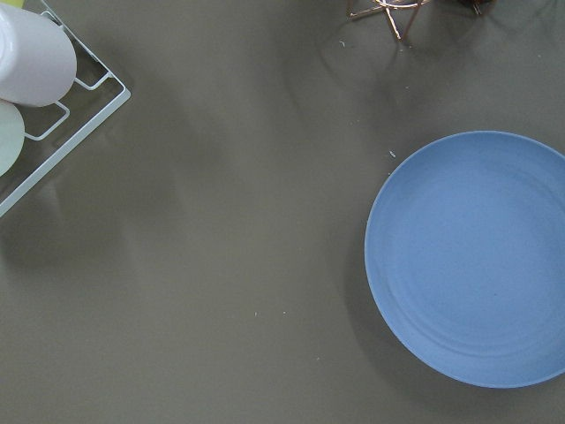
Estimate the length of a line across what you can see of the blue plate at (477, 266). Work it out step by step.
True size ≈ 22.2 cm
Edges: (464, 132), (464, 382)
Size in pixels = 382 - 132 = 250 px
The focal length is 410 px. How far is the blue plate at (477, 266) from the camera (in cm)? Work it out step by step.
Distance from the camera = focal length * true size / size in pixels = 410 * 22.2 / 250 = 36.4 cm
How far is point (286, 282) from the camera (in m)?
0.391
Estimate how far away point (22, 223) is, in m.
0.409
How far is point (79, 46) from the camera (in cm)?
43.5
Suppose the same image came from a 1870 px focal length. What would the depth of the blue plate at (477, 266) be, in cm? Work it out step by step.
Distance from the camera = focal length * true size / size in pixels = 1870 * 22.2 / 250 = 166.1 cm
